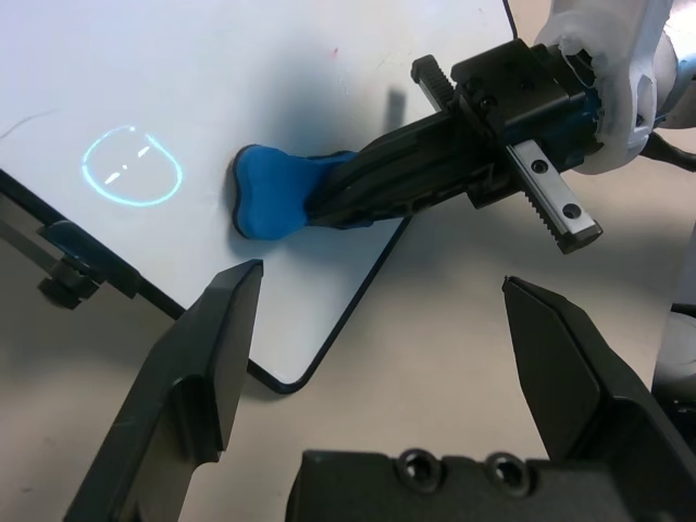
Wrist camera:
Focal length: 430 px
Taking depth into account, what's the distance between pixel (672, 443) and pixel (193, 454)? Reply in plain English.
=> Somewhere around 8.3 cm.
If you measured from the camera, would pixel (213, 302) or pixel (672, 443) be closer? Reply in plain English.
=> pixel (672, 443)
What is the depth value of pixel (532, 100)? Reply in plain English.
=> 14.4 cm, roughly.
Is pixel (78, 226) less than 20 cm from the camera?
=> Yep
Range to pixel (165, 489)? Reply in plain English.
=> Looks like 7.0 cm.
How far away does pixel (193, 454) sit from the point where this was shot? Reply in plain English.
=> Depth: 8.2 cm.
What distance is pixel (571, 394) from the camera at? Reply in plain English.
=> 8.7 cm from the camera.
